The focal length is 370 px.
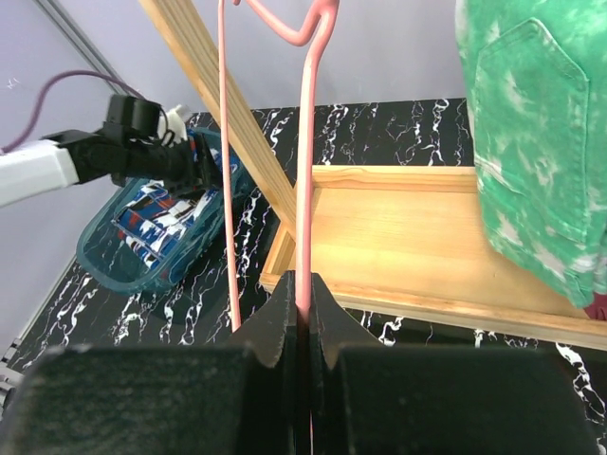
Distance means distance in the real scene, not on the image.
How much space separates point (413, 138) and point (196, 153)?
1.315 feet

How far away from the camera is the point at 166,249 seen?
69.0 centimetres

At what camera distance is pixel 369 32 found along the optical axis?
2.178 feet

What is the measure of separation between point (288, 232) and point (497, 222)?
1.041ft

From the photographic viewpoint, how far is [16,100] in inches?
30.21

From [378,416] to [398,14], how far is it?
2.359ft

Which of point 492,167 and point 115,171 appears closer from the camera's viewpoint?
point 492,167

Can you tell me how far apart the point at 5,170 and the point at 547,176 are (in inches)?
21.73

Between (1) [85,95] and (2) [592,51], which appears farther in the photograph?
(1) [85,95]

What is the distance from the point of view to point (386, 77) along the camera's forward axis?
28.99 inches

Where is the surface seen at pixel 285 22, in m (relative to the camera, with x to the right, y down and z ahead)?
(-0.040, -0.391, 0.688)

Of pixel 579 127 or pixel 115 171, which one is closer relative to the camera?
pixel 579 127

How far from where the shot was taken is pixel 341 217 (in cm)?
64.9

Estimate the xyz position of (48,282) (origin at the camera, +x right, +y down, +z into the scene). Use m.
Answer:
(-0.577, 0.115, 0.820)

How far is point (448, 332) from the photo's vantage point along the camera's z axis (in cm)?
50.0

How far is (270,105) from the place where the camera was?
2.943 feet

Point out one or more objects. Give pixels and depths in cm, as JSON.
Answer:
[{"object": "green trousers", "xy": [531, 142], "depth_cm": 30.7}]

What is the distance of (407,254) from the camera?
57.3cm
